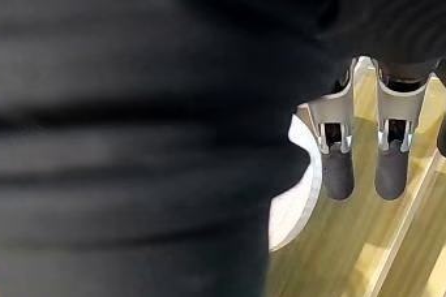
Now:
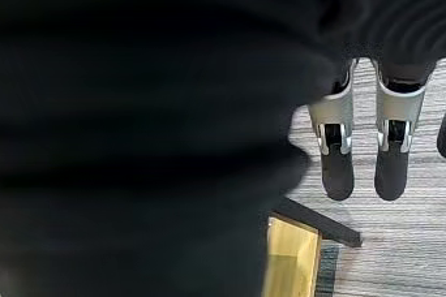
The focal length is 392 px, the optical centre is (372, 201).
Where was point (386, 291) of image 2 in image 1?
out of view
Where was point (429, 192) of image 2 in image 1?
out of view
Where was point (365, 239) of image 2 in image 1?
out of view
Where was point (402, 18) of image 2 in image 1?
on the gripper
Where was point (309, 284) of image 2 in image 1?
out of view
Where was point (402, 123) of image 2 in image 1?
on the gripper
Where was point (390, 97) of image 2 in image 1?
on the gripper
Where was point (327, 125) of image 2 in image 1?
on the gripper
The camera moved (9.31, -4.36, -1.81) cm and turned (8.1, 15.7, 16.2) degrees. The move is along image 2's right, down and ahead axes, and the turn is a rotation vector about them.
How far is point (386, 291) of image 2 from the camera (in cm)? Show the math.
Match in image 1: out of view, so can't triangulate
Depth by eye ≈ 59.6 cm
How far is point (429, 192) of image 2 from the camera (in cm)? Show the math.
Match in image 1: out of view, so can't triangulate
Depth by eye ≈ 60.4 cm
